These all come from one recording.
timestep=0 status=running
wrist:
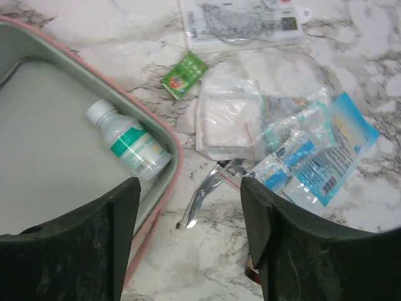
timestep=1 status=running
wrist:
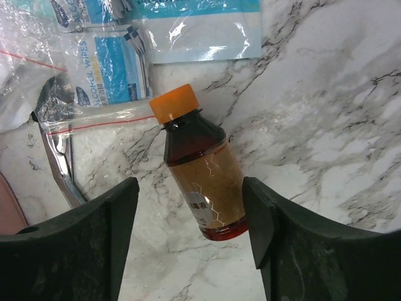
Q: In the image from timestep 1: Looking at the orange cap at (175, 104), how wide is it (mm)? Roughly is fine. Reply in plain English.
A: The span of the orange cap at (175, 104) from edge to edge is 15 mm.
